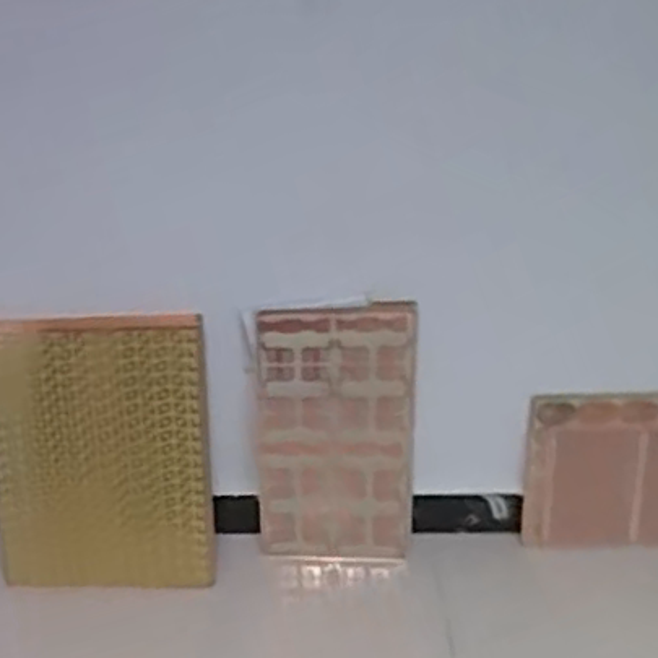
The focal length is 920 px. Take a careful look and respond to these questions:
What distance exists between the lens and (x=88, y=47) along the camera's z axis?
1.48 m

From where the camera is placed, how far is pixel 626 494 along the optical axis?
1.74 metres

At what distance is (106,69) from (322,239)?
46.6 cm

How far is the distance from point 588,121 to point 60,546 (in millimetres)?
1166

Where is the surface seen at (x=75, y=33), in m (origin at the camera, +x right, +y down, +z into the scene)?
(-0.398, -0.460, 1.447)

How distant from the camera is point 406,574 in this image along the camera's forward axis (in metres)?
1.79

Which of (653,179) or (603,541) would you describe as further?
(603,541)

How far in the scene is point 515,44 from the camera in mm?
1496

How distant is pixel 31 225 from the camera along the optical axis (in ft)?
5.63

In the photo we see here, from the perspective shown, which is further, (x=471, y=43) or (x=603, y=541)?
(x=603, y=541)

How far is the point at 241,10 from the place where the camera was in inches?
56.14

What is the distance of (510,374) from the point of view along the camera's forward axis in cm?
169.7

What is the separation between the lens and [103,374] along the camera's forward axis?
5.201 ft

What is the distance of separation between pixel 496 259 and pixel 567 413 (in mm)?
311

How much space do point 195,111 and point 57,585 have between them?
914 millimetres

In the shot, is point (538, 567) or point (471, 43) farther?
point (538, 567)

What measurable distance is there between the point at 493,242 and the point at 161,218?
586 millimetres

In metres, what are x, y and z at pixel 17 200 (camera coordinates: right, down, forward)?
(-0.579, -0.239, 1.678)

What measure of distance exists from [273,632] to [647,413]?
75.9cm

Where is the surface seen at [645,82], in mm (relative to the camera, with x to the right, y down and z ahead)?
(457, -358, 1489)

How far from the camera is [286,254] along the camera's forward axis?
167.9 centimetres
